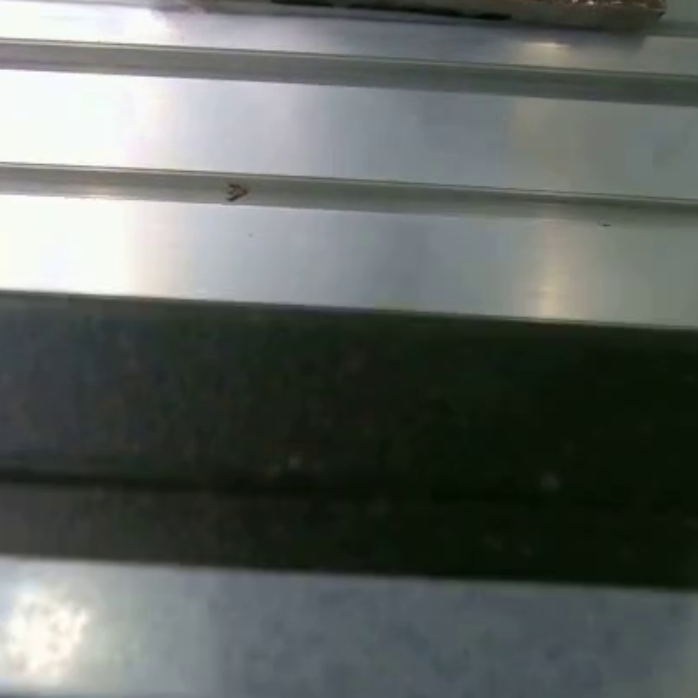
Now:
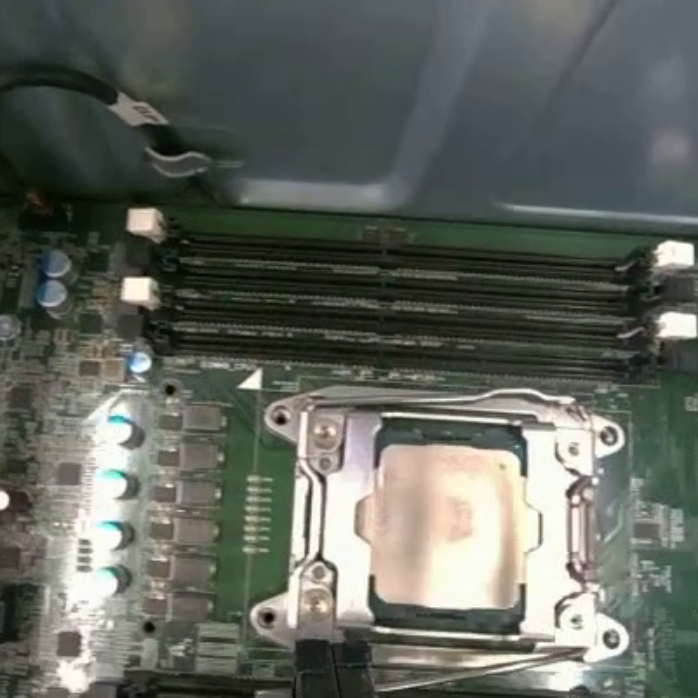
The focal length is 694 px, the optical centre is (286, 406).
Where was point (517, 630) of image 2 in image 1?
out of view
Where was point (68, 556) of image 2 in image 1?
out of view
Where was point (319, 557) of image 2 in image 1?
out of view
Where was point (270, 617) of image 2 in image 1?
out of view
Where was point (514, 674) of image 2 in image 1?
out of view
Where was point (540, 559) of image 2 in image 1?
out of view
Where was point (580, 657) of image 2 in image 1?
out of view
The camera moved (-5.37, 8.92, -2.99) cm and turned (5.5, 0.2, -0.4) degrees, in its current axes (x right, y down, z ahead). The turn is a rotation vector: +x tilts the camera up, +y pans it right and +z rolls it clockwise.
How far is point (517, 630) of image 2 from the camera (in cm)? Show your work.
Match in image 1: out of view, so can't triangulate
Estimated depth: about 18.3 cm
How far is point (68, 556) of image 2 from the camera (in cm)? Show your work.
Match in image 1: out of view, so can't triangulate
Estimated depth: about 19.0 cm
